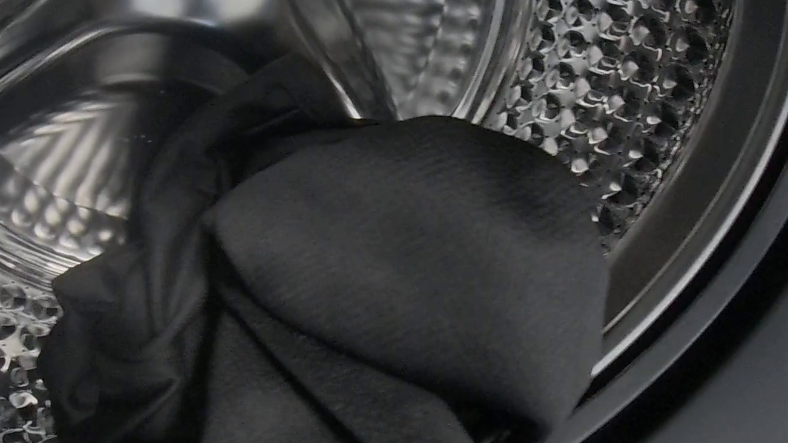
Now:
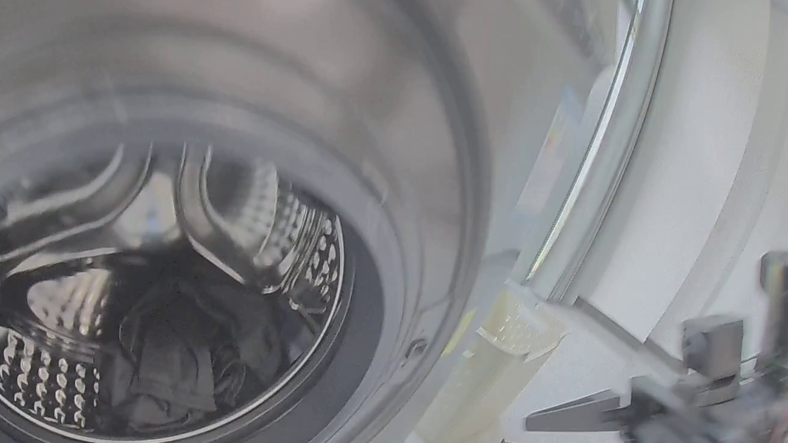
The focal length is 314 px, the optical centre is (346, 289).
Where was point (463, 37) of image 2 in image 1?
out of view
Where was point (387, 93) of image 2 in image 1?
out of view
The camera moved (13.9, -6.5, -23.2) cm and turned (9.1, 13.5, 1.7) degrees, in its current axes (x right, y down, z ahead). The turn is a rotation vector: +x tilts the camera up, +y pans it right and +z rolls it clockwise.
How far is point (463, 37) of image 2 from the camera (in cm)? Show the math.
Match in image 1: out of view, so can't triangulate
Depth by eye ≈ 11.3 cm
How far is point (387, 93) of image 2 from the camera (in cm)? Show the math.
Match in image 1: out of view, so can't triangulate
Depth by eye ≈ 11.9 cm
